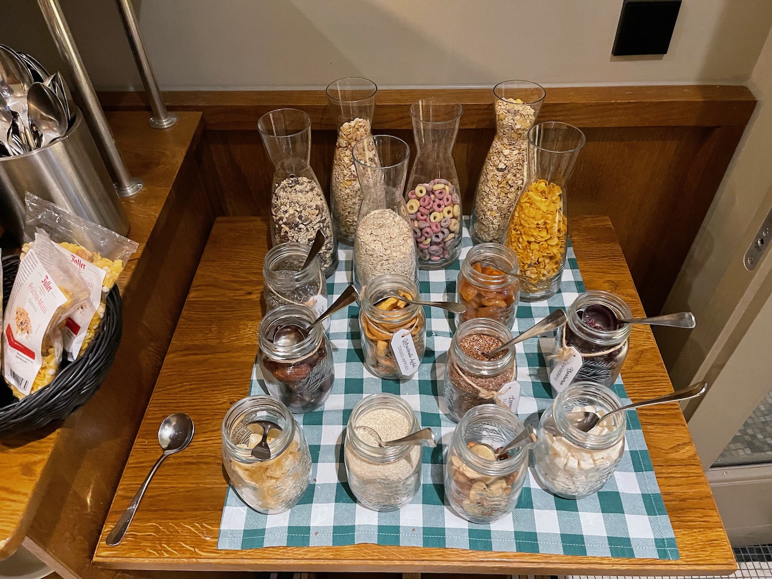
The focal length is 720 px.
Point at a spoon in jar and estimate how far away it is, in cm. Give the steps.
Location: (594, 418)
Opposite edges: (572, 424), (706, 387)
Span in pixels = sqrt((706 - 572)^2 + (424 - 387)^2) = 139 px
Real span ≈ 15.2 cm
Distance = focal length * real span / span in pixels = 720 * 15.2 / 139 = 78.7 cm
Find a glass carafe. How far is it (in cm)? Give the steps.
Location: (544, 208)
Opposite edges: (532, 301), (555, 122)
Span in pixels = sqrt((555 - 532)^2 + (301 - 122)^2) = 180 px
Real span ≈ 23.3 cm
Distance = focal length * real span / span in pixels = 720 * 23.3 / 180 = 93.2 cm
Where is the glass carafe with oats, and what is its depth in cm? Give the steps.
Location: (350, 134)
Opposite edges: (342, 240), (353, 76)
Span in pixels = sqrt((353 - 342)^2 + (240 - 76)^2) = 164 px
Real span ≈ 22.1 cm
Distance = focal length * real span / span in pixels = 720 * 22.1 / 164 = 97.0 cm
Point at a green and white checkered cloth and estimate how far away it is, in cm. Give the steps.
Location: (427, 511)
Opposite edges: (251, 393), (656, 483)
Span in pixels = sqrt((656 - 251)^2 + (483 - 393)^2) = 415 px
Real span ≈ 45.0 cm
Distance = focal length * real span / span in pixels = 720 * 45.0 / 415 = 78.1 cm
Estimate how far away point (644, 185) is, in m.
1.115
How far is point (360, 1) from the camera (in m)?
0.943
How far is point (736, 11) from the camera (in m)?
0.936
